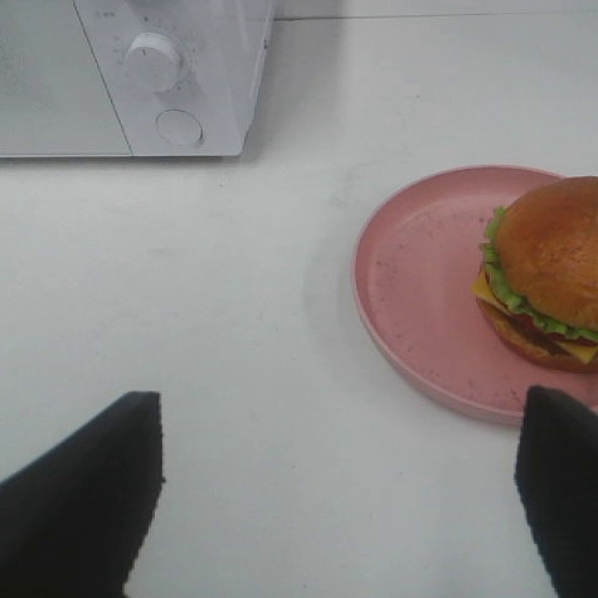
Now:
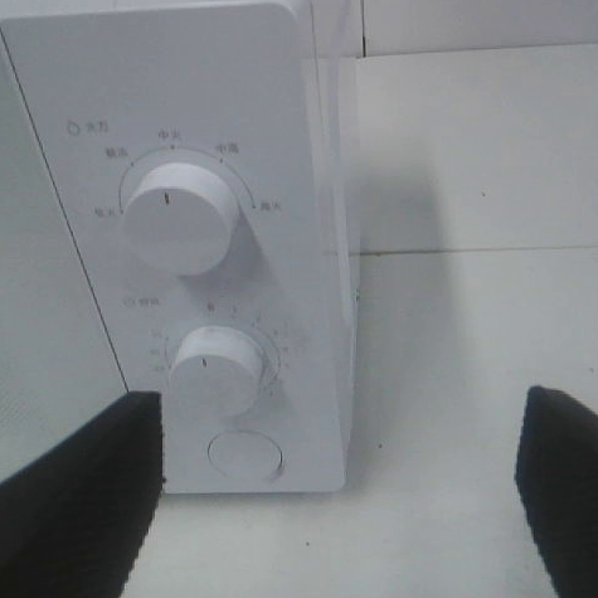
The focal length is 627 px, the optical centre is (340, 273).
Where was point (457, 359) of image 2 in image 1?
[333, 91]
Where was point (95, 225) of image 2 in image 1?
out of view
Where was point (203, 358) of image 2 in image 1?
[142, 49]
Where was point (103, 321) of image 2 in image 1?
[83, 28]
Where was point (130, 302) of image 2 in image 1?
[97, 15]
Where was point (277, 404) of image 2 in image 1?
[193, 90]
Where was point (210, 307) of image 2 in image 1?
[146, 19]
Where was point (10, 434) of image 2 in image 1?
[32, 110]
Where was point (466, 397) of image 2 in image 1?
[333, 113]
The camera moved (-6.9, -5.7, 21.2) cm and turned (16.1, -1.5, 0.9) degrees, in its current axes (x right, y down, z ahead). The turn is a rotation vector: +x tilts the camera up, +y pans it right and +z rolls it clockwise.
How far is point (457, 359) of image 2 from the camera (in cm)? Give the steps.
In image 1: (333, 91)
Lens distortion: small
Corrected for the turn = (333, 91) rotated by (-16.1, 1.5, -0.9) degrees = (348, 272)
Shift in x = 348 - 457 = -109 px
Pixels from centre = 348 - 340 = 8 px
Depth = (focal length * move right - pixels from centre * move ahead) / shift = (627 * (-6.9) - 8 * 21.2) / (-109) = (-4326.3 - 169.6) / (-109) = -4495.9 / (-109) = 41.2 cm
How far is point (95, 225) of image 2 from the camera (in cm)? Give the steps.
In image 1: out of view, so can't triangulate
Estimated depth ≈ 23.4 cm
